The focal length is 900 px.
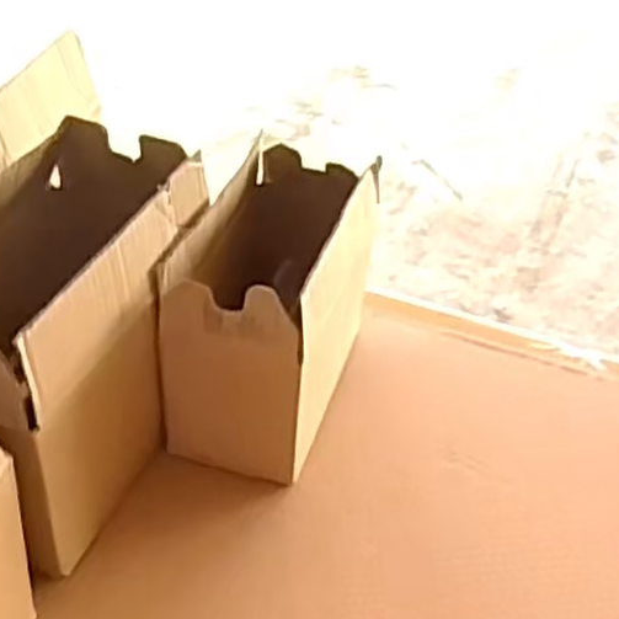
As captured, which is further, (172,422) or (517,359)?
(517,359)

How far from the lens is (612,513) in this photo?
68.3cm

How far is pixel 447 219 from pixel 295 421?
177.6 cm

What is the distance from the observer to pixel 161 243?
591 millimetres

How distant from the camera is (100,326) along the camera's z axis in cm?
53.9

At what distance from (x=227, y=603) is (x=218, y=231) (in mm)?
264

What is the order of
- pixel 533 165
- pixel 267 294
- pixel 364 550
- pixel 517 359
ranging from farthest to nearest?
pixel 533 165, pixel 517 359, pixel 364 550, pixel 267 294

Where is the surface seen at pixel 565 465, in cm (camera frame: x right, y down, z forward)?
(20.1, 12.3, 71.3)

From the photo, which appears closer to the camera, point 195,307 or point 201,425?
point 195,307

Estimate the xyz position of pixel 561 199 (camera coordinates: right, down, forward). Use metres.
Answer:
(0.671, -0.289, 2.482)

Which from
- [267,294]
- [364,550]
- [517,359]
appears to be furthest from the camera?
[517,359]

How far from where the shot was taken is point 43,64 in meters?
0.699

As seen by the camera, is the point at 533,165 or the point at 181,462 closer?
the point at 181,462

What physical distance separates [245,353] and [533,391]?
289 millimetres

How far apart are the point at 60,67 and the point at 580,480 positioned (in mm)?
523

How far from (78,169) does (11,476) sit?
269 mm

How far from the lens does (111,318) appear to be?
0.549 m

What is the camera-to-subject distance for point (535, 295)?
7.000 feet

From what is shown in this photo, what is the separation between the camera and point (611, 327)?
2.061m

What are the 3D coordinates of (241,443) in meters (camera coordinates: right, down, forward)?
(-0.050, 0.099, 0.659)

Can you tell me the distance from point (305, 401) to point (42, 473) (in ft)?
0.636

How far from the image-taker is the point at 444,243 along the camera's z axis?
2.236m

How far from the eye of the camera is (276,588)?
612mm
